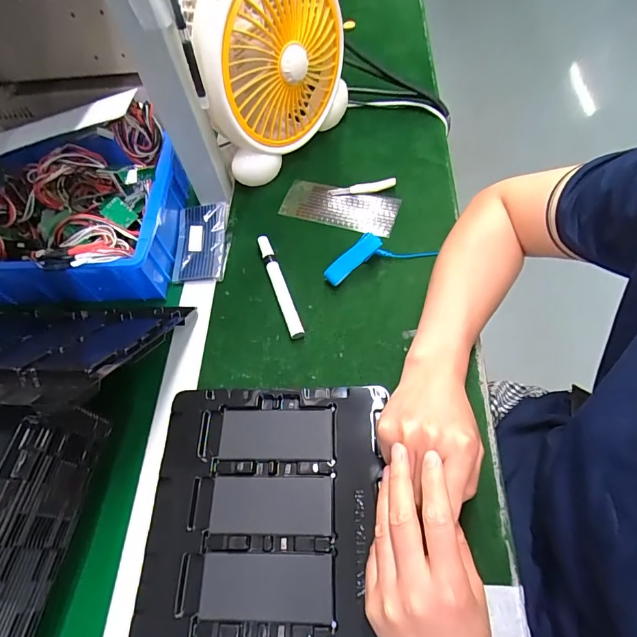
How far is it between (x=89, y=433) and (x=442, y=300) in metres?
0.34

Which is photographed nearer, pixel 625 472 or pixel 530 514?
pixel 625 472

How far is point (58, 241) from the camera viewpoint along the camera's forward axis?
0.45m

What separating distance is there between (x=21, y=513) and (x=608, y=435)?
1.352 ft

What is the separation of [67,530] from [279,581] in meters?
0.18

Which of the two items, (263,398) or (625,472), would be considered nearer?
(625,472)

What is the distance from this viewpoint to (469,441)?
11.40 inches

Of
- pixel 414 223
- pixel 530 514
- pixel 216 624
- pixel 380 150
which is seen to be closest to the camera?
pixel 216 624

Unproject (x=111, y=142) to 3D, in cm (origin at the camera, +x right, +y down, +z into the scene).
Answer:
(-25.1, -21.3, 48.8)

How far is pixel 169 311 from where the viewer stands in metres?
0.47

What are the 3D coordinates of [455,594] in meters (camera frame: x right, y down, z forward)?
(0.084, 0.170, 0.247)

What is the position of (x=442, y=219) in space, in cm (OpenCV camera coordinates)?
(15.7, -12.5, 50.8)

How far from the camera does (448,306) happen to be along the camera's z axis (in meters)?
0.39

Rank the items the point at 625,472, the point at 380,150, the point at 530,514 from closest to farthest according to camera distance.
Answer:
1. the point at 625,472
2. the point at 530,514
3. the point at 380,150

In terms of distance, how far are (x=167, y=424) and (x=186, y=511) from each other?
0.285 feet

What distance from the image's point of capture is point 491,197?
0.43 m

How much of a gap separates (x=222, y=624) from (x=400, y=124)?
63.4 cm

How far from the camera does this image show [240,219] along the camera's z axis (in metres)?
0.53

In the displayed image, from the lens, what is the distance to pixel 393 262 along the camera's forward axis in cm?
47.9

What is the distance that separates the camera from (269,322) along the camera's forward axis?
459 mm

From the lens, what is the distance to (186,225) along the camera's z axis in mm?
525

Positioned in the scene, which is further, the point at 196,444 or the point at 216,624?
the point at 196,444

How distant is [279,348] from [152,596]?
24.4cm
